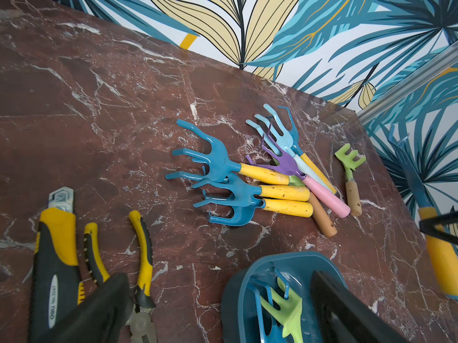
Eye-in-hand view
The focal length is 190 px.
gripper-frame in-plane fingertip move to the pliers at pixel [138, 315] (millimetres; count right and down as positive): (-78, 112)
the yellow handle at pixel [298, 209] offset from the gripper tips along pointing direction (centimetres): 20.7
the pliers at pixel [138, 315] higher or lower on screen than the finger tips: lower
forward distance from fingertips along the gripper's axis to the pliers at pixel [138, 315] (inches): 1.7
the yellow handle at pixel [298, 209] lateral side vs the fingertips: right
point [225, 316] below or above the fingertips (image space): below
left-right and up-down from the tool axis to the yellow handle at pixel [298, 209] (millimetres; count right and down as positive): (138, 118)
